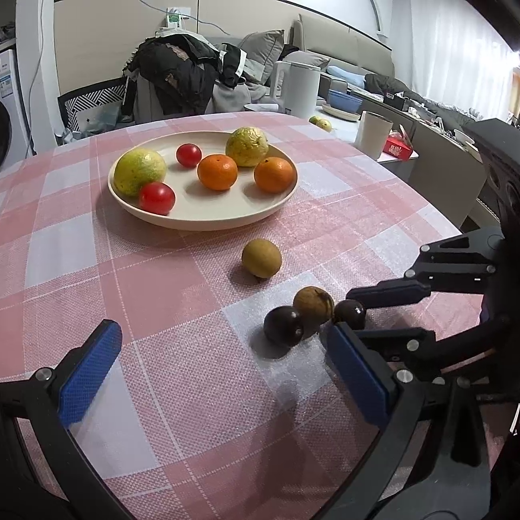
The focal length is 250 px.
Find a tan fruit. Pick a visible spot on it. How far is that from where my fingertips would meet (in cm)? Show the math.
Where the fingertips would meet: at (224, 314), depth: about 13.1 cm
Tan fruit: at (261, 258), depth: about 16.2 cm
Ahead = object depth - fingertip depth = 16.2 - 13.1 = 3.1 cm
Right of the fingertips: about 2.5 cm
Down from the fingertips: about -2.9 cm
Distance = sqrt(ahead^2 + right^2 + down^2) = sqrt(3.1^2 + 2.5^2 + (-2.9)^2) = 4.9 cm
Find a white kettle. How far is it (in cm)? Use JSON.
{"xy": [297, 90], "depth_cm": 71.9}
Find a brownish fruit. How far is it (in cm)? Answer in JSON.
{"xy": [313, 305], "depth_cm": 13.8}
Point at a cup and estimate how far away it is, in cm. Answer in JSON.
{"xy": [373, 134], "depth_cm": 54.2}
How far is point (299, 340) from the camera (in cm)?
13.2
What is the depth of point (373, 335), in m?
0.117
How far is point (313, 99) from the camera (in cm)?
75.0
